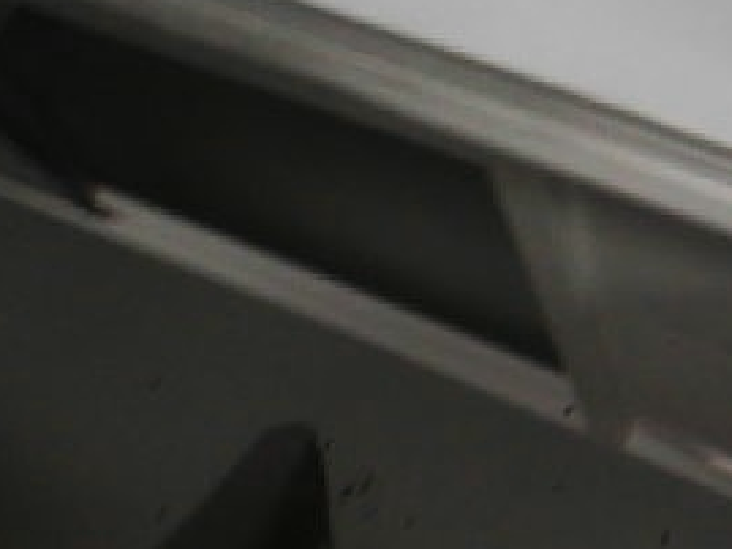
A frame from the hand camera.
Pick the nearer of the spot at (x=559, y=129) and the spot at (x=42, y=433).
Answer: the spot at (x=559, y=129)
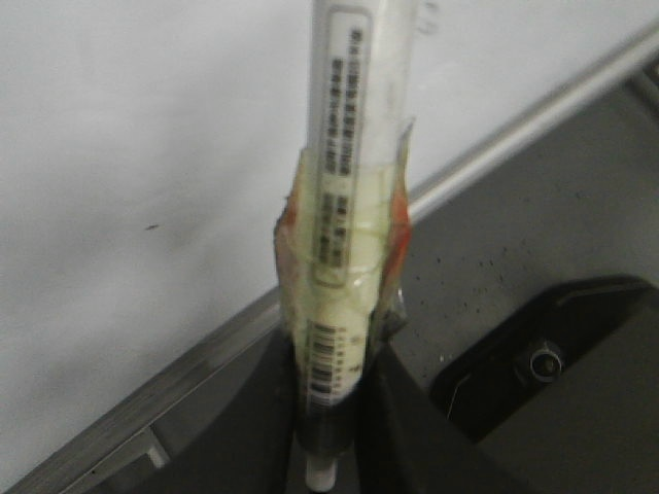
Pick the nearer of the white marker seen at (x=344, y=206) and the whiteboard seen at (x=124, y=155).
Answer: the white marker
